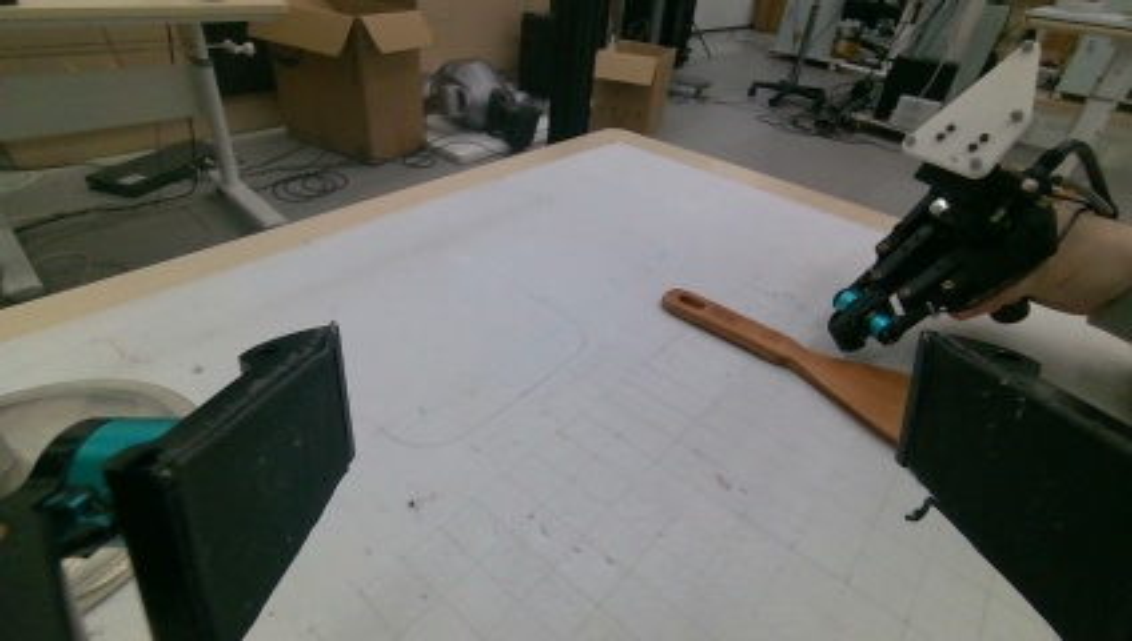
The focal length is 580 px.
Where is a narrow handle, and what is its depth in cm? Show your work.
Position in the image: (759, 340)
Edges: (665, 294), (797, 358)
Apparent size = √((797 - 665)² + (358 - 294)²) = 147 px
Physical size ≈ 9.6 cm
Depth = focal length · physical size / apparent size = 580 · 9.6 / 147 = 37.9 cm
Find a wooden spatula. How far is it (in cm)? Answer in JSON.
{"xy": [866, 388], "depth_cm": 34.1}
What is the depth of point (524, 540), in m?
0.25
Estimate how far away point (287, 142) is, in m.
2.29
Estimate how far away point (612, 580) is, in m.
0.23
